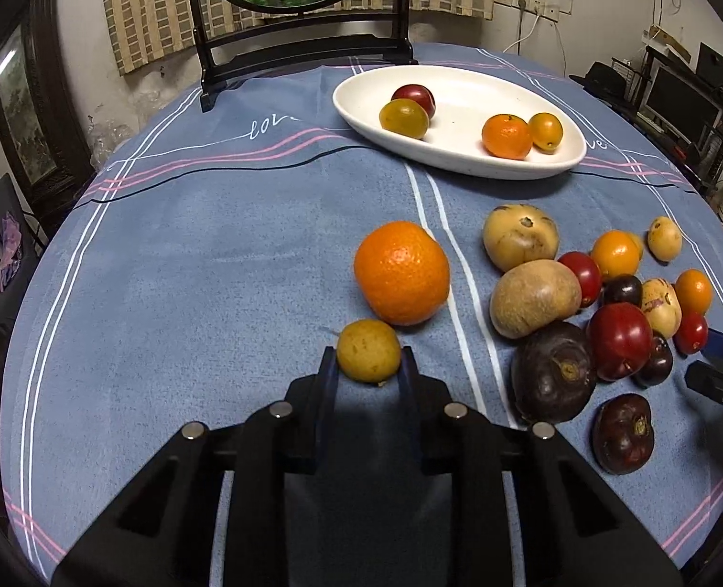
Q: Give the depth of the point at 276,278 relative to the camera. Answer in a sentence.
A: The point at 276,278 appears at a camera distance of 155 mm.
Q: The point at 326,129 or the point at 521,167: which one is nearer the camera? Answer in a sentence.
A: Looking at the point at 326,129 and the point at 521,167, the camera sits closer to the point at 521,167.
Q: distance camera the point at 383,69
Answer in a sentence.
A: The point at 383,69 has a depth from the camera of 280 mm.
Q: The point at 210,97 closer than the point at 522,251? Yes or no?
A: no
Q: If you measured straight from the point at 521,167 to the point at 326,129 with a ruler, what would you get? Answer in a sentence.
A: Measured in 3D, the distance from the point at 521,167 to the point at 326,129 is 164 mm.
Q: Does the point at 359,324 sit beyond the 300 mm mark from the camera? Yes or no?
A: no
